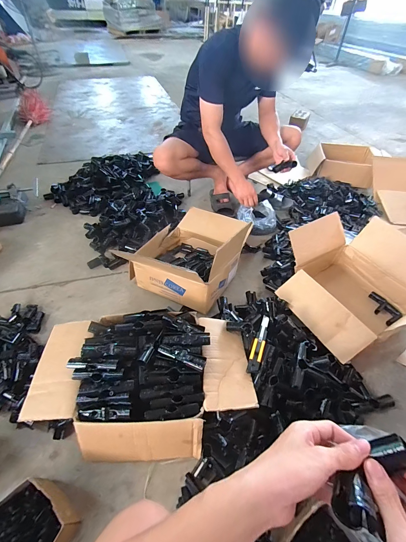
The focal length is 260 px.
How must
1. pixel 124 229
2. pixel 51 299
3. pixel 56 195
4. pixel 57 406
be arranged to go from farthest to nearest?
pixel 56 195 > pixel 124 229 > pixel 51 299 > pixel 57 406

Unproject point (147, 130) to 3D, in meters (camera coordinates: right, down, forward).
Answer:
(-0.498, -1.264, 2.305)

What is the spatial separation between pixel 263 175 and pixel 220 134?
0.654 m

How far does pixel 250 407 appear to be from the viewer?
654mm

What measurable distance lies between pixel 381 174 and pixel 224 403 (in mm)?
1872

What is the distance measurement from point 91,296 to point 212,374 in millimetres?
589

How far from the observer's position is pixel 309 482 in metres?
0.263

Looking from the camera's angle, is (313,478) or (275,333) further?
(275,333)

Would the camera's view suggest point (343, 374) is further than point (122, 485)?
Yes

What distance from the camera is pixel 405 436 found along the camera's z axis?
0.749 m

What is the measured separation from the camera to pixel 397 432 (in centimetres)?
75.2

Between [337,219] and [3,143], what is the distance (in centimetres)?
229.7

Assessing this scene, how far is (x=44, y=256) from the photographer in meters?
1.155

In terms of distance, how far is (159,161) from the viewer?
45.04 inches

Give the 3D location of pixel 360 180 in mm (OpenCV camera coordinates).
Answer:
(1006, -580, 1683)

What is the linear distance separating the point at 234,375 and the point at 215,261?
331mm

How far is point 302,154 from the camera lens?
195.9cm

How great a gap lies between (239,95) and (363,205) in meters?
0.904

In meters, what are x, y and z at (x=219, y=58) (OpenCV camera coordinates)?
(0.071, -0.953, 1.154)

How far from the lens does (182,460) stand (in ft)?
2.205

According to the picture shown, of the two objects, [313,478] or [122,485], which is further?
[122,485]

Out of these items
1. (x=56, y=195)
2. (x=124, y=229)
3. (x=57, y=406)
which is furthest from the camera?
(x=56, y=195)

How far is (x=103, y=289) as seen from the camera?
3.400 ft
